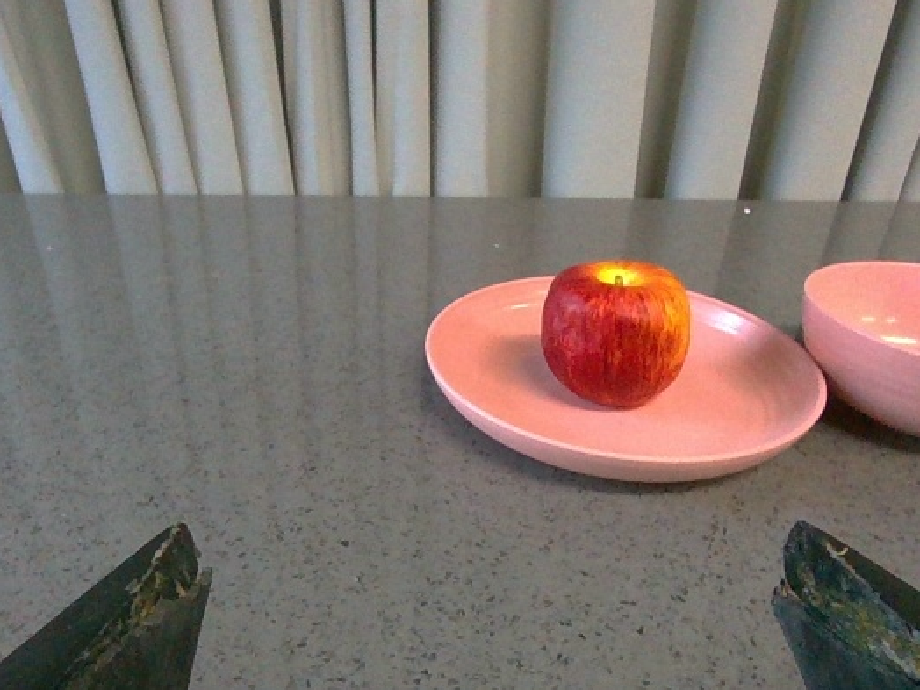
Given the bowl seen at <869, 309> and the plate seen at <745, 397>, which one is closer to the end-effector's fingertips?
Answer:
The plate.
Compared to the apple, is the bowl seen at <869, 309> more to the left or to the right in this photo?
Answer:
Right.
